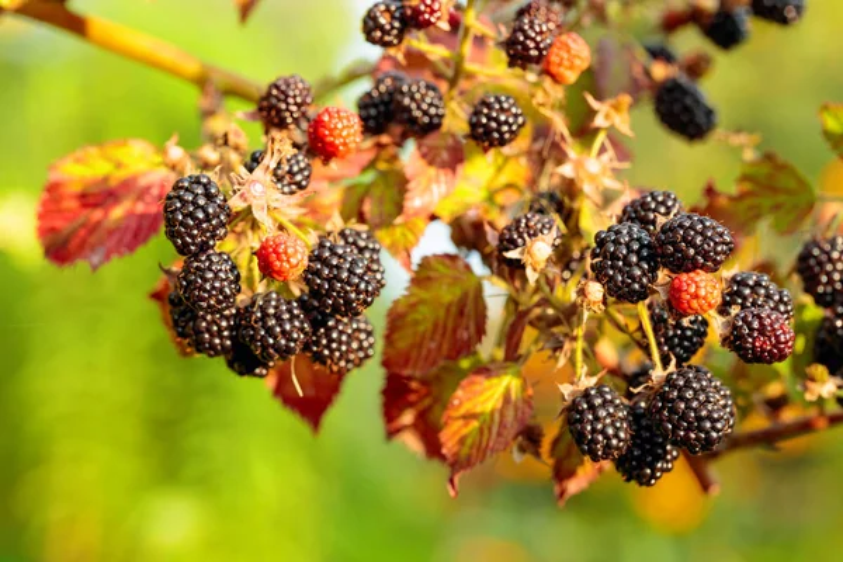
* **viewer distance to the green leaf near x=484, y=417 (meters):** 0.32
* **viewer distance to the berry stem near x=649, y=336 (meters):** 0.30
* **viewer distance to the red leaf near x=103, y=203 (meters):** 0.36
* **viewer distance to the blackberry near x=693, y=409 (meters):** 0.29
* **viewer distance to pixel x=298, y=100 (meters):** 0.33
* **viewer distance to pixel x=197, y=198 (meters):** 0.29
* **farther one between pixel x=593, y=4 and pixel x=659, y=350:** pixel x=593, y=4
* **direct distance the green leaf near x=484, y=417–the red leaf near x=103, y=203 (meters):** 0.11
